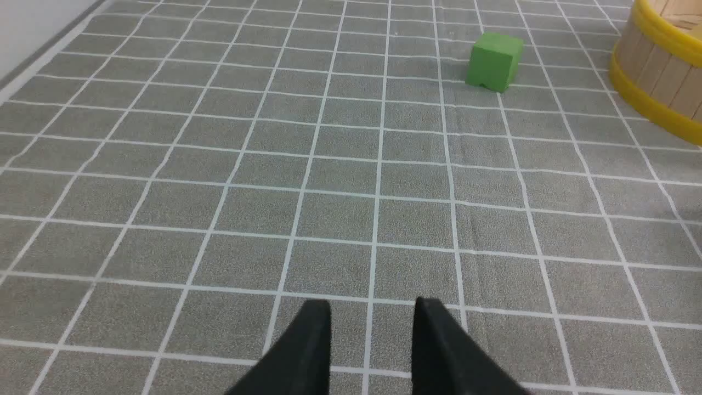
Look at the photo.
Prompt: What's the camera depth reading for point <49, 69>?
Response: 400 millimeters

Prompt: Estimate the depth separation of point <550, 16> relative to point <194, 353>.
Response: 300 millimeters

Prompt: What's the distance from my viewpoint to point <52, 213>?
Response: 284 millimeters

